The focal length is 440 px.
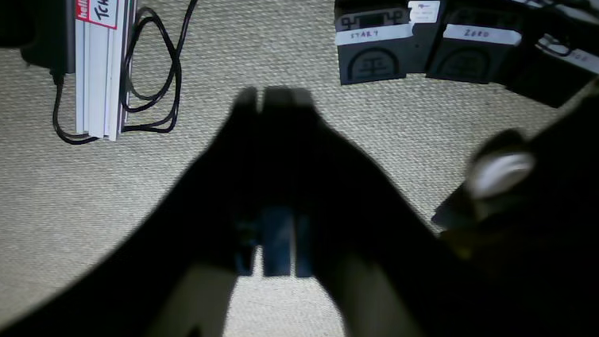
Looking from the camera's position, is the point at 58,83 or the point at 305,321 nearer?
the point at 58,83

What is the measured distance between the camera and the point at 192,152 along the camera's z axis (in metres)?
0.729

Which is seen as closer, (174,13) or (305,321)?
(174,13)

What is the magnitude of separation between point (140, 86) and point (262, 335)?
67.4 centimetres

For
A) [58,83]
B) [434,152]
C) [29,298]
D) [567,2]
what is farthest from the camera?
[29,298]

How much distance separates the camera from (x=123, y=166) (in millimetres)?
749

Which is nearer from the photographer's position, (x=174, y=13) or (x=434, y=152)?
(x=174, y=13)

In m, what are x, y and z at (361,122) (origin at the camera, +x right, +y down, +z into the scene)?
(0.099, -0.075, 0.696)

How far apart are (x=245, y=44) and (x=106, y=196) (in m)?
0.405

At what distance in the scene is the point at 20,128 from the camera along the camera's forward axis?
69.9 centimetres

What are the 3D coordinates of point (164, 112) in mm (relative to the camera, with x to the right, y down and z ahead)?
(-214, -89, 676)

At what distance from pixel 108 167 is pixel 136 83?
18.5 centimetres

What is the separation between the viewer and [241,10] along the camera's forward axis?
1.884 feet

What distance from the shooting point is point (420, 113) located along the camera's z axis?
2.255 feet

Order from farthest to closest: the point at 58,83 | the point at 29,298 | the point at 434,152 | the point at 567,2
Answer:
1. the point at 29,298
2. the point at 434,152
3. the point at 58,83
4. the point at 567,2

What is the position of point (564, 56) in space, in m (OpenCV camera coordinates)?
(0.355, -0.151, 0.585)

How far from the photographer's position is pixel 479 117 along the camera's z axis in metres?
0.696

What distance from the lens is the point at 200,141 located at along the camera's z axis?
714mm

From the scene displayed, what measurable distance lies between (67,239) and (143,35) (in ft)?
1.614

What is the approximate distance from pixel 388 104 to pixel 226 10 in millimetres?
280

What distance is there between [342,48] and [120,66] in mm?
294

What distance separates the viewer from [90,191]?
30.91 inches

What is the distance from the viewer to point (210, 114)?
68.2 centimetres
